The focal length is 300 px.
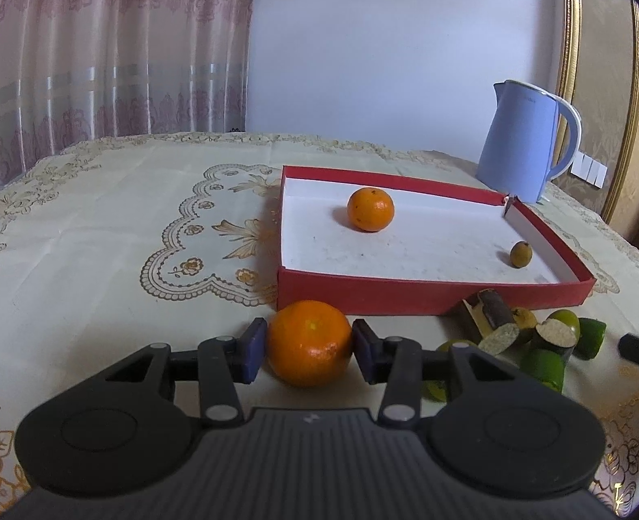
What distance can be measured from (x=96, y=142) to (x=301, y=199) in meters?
0.513

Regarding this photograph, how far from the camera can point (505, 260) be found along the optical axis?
11.05 inches

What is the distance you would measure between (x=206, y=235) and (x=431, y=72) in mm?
1070

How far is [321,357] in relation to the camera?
12.7 cm

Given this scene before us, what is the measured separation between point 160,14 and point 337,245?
94.0cm

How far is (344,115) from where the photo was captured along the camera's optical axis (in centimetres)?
110.4

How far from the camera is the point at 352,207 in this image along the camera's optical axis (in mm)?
270

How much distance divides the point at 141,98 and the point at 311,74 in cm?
66.3

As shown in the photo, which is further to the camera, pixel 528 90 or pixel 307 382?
pixel 528 90

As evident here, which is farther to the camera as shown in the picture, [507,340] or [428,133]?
[428,133]

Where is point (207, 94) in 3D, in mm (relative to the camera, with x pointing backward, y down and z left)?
(-1021, -656, 443)

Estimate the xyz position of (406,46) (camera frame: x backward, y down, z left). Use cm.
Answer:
(-87.9, -78.2, -32.7)

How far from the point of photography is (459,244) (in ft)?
0.955

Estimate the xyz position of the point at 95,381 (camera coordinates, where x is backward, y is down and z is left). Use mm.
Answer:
(-60, 33, 60)

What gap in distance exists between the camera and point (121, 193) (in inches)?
11.83

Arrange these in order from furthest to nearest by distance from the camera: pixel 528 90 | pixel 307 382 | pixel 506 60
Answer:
pixel 506 60 → pixel 528 90 → pixel 307 382

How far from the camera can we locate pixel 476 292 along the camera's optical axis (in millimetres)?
184

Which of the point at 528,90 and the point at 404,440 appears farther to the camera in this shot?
the point at 528,90

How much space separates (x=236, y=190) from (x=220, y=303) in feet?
0.605

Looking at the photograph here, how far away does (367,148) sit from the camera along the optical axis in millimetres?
583

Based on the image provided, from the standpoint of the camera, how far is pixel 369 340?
0.119 metres

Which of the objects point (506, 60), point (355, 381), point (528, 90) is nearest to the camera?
point (355, 381)

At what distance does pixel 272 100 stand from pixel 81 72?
2.643 feet
